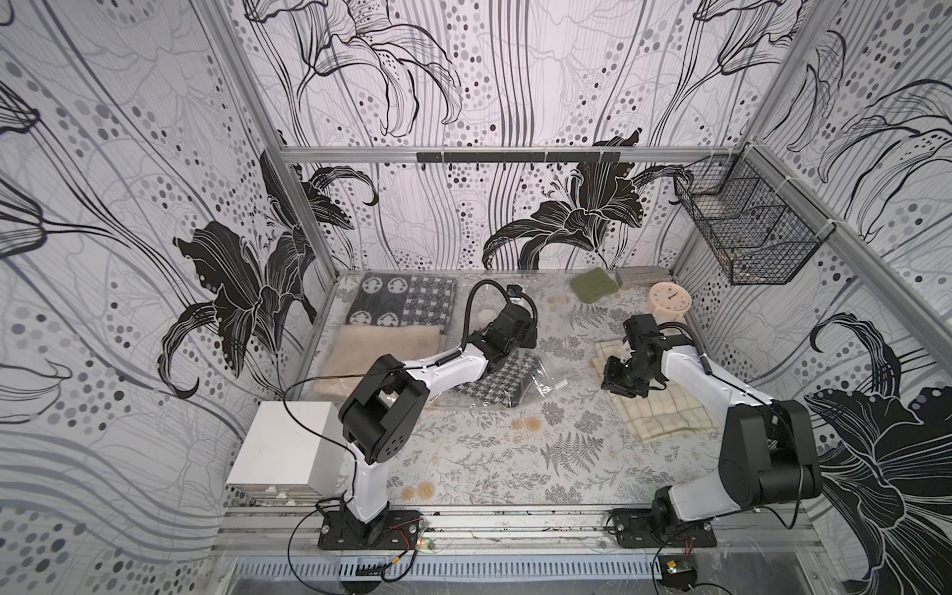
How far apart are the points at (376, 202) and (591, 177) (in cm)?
62.5
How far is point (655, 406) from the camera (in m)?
0.876
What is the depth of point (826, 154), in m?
0.728
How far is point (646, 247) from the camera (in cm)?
120.4
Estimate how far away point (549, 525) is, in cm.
76.5
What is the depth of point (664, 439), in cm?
84.8
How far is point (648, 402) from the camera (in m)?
0.886
